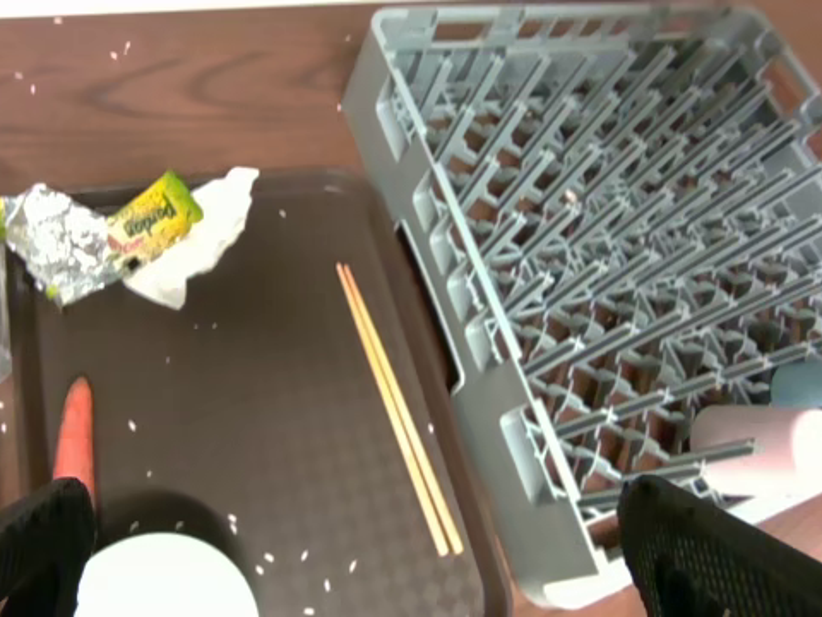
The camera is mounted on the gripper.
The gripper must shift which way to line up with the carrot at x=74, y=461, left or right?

I'd say left.

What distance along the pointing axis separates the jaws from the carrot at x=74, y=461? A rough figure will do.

About 20 cm along the axis.

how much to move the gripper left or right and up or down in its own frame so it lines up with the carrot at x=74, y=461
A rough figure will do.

Go 18 cm to the left and 17 cm down.

